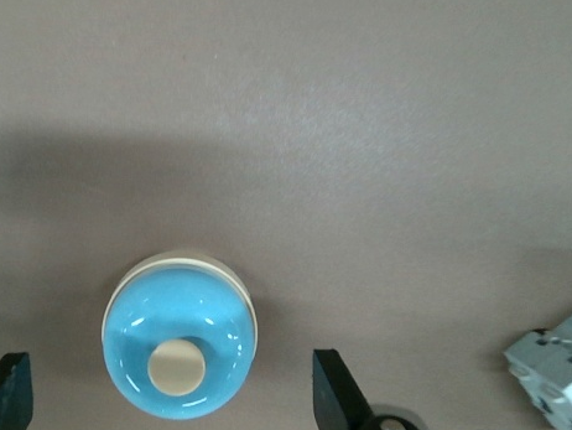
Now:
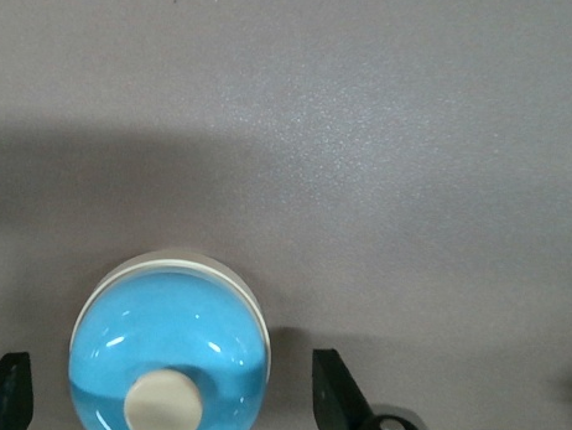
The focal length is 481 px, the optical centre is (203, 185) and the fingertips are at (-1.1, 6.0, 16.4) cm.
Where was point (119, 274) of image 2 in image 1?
[140, 269]
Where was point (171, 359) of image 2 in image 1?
[182, 332]
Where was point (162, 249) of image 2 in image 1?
[174, 249]
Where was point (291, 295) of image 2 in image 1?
[274, 286]
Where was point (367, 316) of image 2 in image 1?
[334, 303]
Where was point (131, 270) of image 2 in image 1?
[150, 267]
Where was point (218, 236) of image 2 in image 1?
[217, 239]
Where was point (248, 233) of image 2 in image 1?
[241, 238]
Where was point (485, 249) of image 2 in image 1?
[427, 251]
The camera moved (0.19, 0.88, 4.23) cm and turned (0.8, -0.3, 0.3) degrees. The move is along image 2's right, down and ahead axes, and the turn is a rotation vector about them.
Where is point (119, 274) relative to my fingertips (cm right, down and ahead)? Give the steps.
In image 1: (140, 269)
Lens distortion: small
With the camera's turn undone = (140, 269) rotated by (-0.8, 0.3, -0.3) degrees = (143, 276)
Disparity in x = 143 - 119 = 24 px
Pixels from centre = 143 - 203 = -60 px
Depth = (focal length * move right - pixels from centre * move ahead) / disparity = (481 * 0.19 - (-60) * 4.23) / 24 = (91.39 - (-253.8)) / 24 = 345.19 / 24 = 14.4 cm
Right of the camera = (x - centre x) * depth / focal length = (119 - 203) * 14.4 / 481 = -2.5 cm
Down from the camera = (y - centre y) * depth / focal length = (274 - 185) * 14.4 / 481 = 2.7 cm
From the fingertips = (right, down, depth) - fingertips = (-2.5, 2.7, 14.4) - (-1.1, 6.0, 16.4) = (-1.4, -3.3, -2.0) cm
Would closing now pinch that exact spot? no
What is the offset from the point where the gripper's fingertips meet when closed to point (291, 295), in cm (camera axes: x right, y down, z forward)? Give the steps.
In image 1: (274, 286)
Lens distortion: small
With the camera's turn undone = (274, 286) rotated by (-0.8, 0.3, -0.3) degrees = (277, 293)
Disparity in x = 277 - 291 = -14 px
Pixels from centre = 277 - 203 = 74 px
Depth = (focal length * move right - pixels from centre * move ahead) / disparity = (481 * 0.19 - 74 * 4.23) / (-14) = (91.39 - 313.02) / (-14) = -221.63 / (-14) = 15.8 cm
Right of the camera = (x - centre x) * depth / focal length = (291 - 203) * 15.8 / 481 = 2.9 cm
Down from the camera = (y - centre y) * depth / focal length = (295 - 185) * 15.8 / 481 = 3.6 cm
From the fingertips = (right, down, depth) - fingertips = (2.9, 3.6, 15.8) - (-1.1, 6.0, 16.4) = (4.0, -2.4, -0.6) cm
Would closing now pinch that exact spot? no
